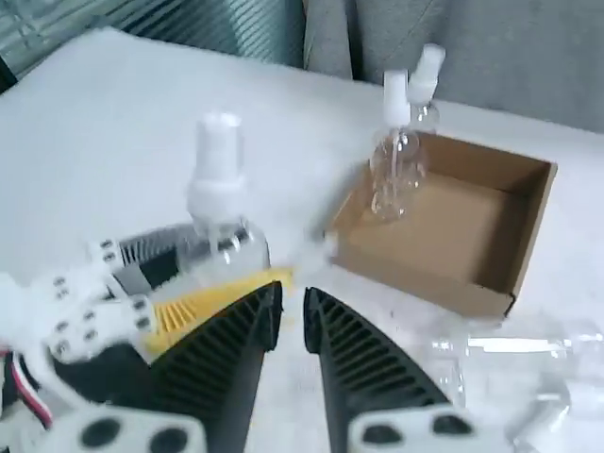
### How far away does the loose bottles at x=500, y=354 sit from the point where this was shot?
around 33.3 centimetres

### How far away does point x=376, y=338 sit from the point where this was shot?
around 10.7 centimetres

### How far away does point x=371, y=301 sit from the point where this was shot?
around 36.9 centimetres

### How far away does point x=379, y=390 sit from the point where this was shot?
around 8.8 centimetres

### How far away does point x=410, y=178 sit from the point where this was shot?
around 40.5 centimetres

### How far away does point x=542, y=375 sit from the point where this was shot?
around 32.1 centimetres

